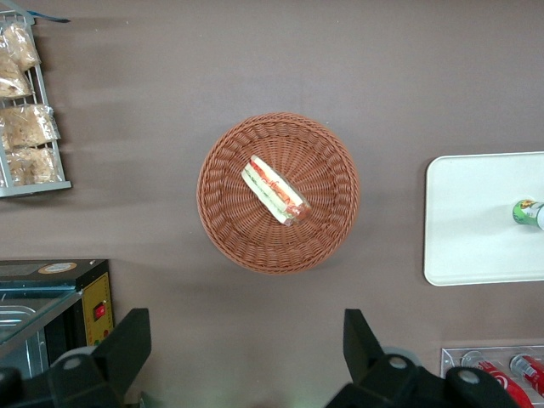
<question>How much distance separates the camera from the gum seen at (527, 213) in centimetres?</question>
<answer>The gum seen at (527, 213) sits 60.2cm from the camera.</answer>
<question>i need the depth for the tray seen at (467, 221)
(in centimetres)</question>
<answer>The picture puts the tray seen at (467, 221) at a depth of 64.9cm.</answer>
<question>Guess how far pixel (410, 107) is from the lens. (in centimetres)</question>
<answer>Pixel (410, 107) sits 61.3cm from the camera.</answer>
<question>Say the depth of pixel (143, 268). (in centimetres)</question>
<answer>The depth at pixel (143, 268) is 64.9cm.</answer>
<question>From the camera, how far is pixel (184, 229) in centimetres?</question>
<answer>From where the picture was taken, pixel (184, 229) is about 64.0cm away.</answer>
